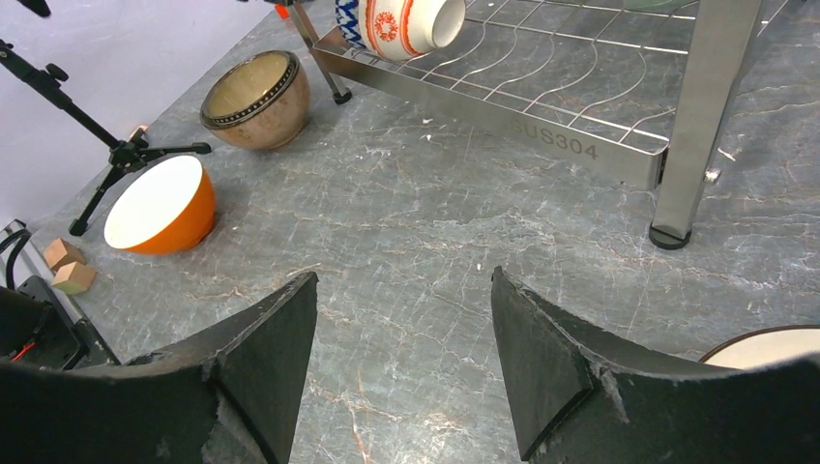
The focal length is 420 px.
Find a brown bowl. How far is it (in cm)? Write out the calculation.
Location: (251, 106)
Edges: (212, 131), (306, 79)
Span in pixels = sqrt((306 - 212)^2 + (131 - 79)^2) = 107 px
Real span: about 11.4 cm
Depth = focal length * real span / span in pixels = 420 * 11.4 / 107 = 44.7 cm
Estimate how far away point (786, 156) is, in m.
0.269
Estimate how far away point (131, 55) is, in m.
0.692
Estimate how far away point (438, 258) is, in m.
0.323
